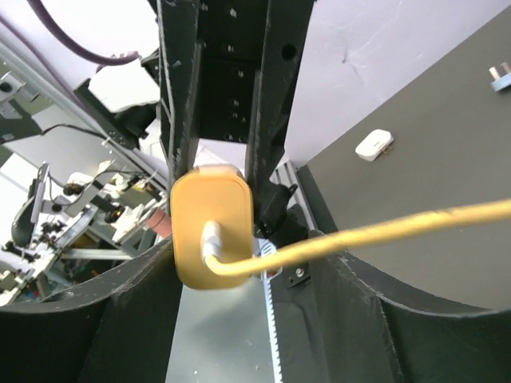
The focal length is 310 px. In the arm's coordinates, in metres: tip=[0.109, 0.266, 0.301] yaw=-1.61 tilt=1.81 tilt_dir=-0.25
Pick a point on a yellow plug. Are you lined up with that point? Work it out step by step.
Yellow plug: pixel (213, 193)
Going straight down, the gripper lands at: (247, 236)
Error right in the picture ≈ 0.017 m (as if seen from straight overhead; perspective puts the point's pixel left of the landing spot)
Error up in the picture ≈ -0.025 m (as if seen from straight overhead; perspective puts the point's pixel above the landing spot)
Picture right, in the arm's axes = (cos(yaw), sin(yaw)) = (cos(-1.61), sin(-1.61)) = (-0.039, -0.999)
Picture up, in the arm's axes = (-sin(yaw), cos(yaw)) = (0.999, -0.039)
Move = error right × picture right + error up × picture up = 0.017 × (-0.039, -0.999) + (-0.025) × (0.999, -0.039) = (-0.026, -0.016) m
Goal = tip + move = (0.109, 0.266) + (-0.026, -0.016) = (0.083, 0.250) m
Distance to move = √((-0.026)² + (-0.016)²) = 0.031 m
Lined up (within 0.02 m)? 0.031 ≥ 0.02, so no
